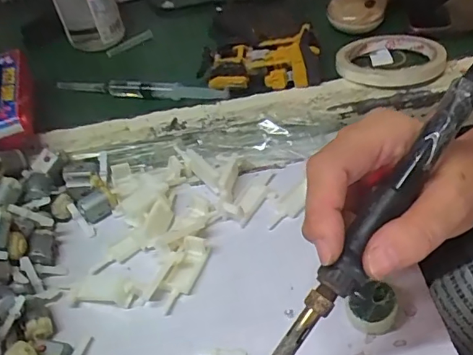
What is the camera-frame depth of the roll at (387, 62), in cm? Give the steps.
Opposite edges: (335, 61), (446, 61)
True size parallel to the image plane ≈ 10.5 cm
Size in the image = 446 − 335 = 111 px
Focal length ≈ 500 px
Depth = focal length × true size ÷ size in the image = 500 × 10.5 ÷ 111 = 47.3 cm
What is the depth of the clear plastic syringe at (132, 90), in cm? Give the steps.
Opposite edges: (56, 86), (229, 94)
True size parallel to the image plane ≈ 16.4 cm
Size in the image = √((229 − 56)² + (94 − 86)²) = 173 px
Depth = focal length × true size ÷ size in the image = 500 × 16.4 ÷ 173 = 47.4 cm
